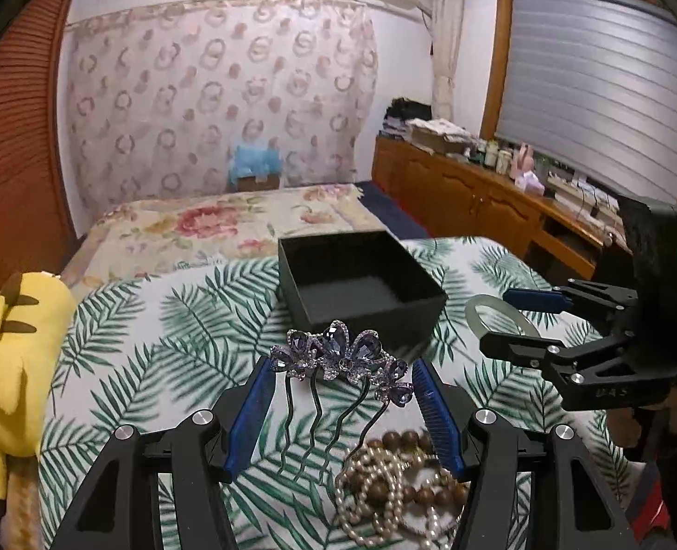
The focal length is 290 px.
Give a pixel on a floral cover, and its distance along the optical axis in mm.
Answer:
[215,224], 1054 mm

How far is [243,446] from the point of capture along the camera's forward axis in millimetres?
68

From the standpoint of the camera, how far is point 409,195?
76.51 inches

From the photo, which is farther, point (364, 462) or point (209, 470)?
point (364, 462)

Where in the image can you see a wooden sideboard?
(484, 205)

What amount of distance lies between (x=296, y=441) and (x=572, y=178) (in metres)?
1.92

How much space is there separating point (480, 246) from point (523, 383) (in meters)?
0.29

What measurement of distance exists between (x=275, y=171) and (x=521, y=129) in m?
1.75

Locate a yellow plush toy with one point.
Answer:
(16, 344)

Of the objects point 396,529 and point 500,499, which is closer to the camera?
point 500,499

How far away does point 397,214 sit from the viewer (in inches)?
50.68

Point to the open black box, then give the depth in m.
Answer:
(359, 289), 0.328 m

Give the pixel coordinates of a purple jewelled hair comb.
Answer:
(340,351)

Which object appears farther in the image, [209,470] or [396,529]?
[396,529]

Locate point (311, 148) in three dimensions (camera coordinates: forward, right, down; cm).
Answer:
(201.8, -21.1, -96.8)

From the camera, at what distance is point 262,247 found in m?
0.89

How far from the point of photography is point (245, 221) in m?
1.10

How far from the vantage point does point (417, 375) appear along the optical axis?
10.7 cm

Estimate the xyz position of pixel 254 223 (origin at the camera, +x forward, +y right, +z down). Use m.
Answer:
(1.095, -0.337, -0.209)

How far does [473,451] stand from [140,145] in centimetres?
220.3

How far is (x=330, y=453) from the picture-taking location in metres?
0.17

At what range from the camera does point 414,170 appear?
1849mm
